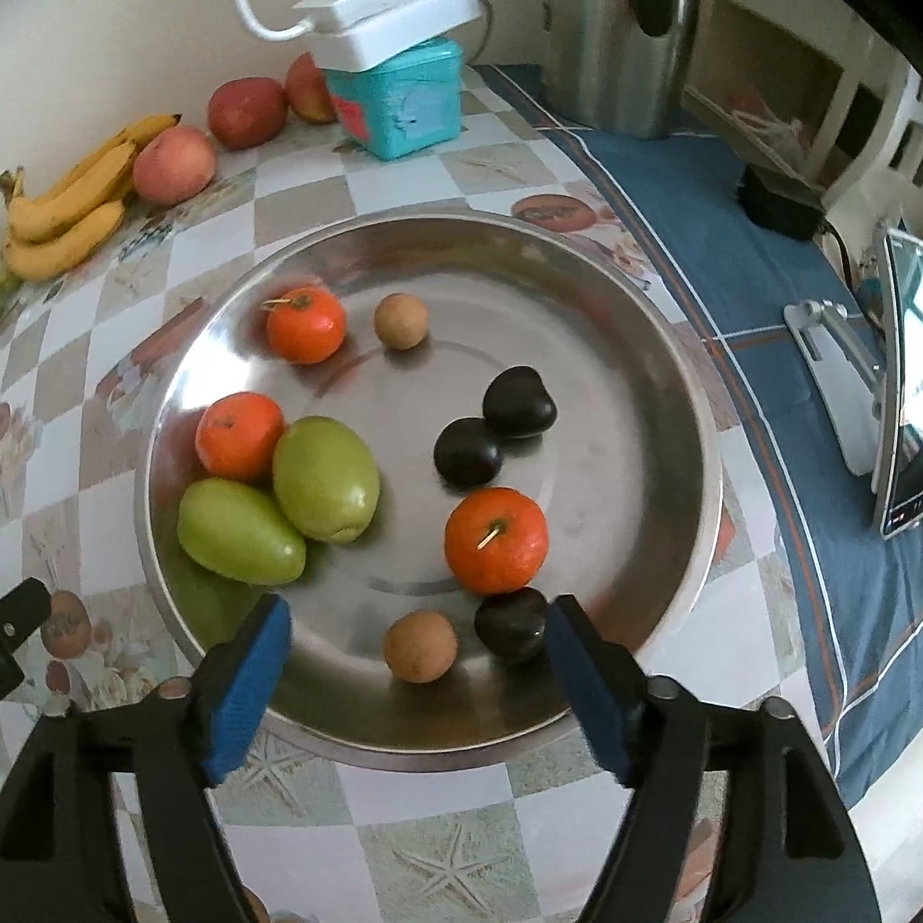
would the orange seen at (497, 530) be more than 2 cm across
yes
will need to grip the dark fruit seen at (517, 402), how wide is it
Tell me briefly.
About 2.6 cm, judging by the image.
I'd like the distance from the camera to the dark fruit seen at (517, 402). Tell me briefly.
Looks like 15.6 cm.
